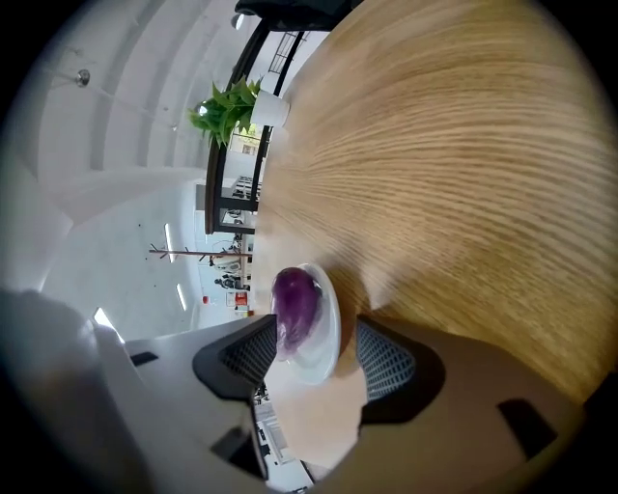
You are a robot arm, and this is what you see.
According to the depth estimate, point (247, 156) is 4.69 m from the camera.
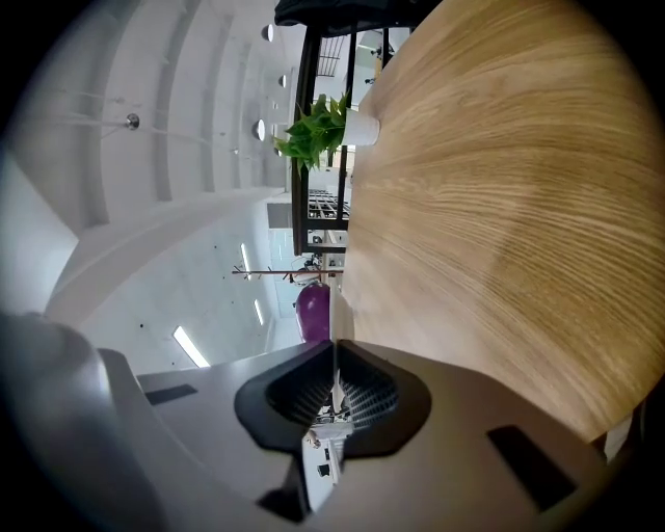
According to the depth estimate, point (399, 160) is 0.27 m from the camera.
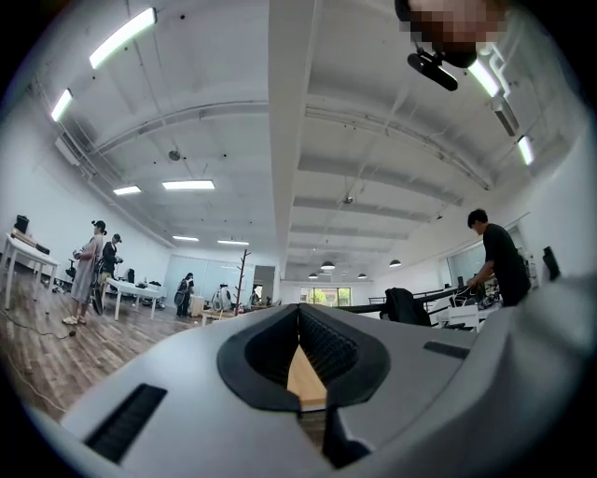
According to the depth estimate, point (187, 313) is 3.69 m from the camera.
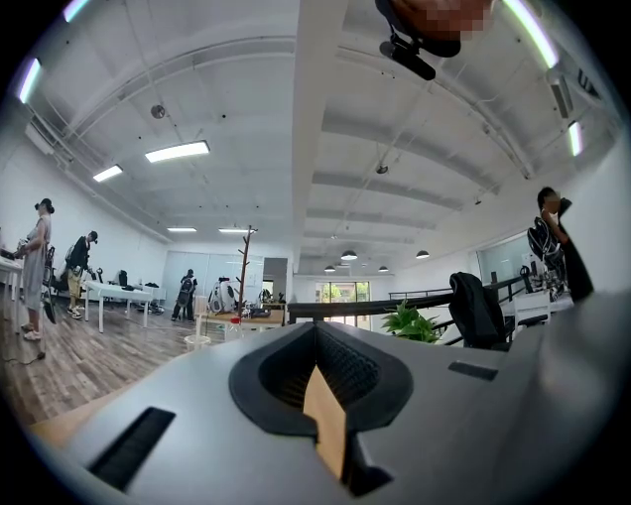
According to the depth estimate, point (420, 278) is 5.71 m from the camera.
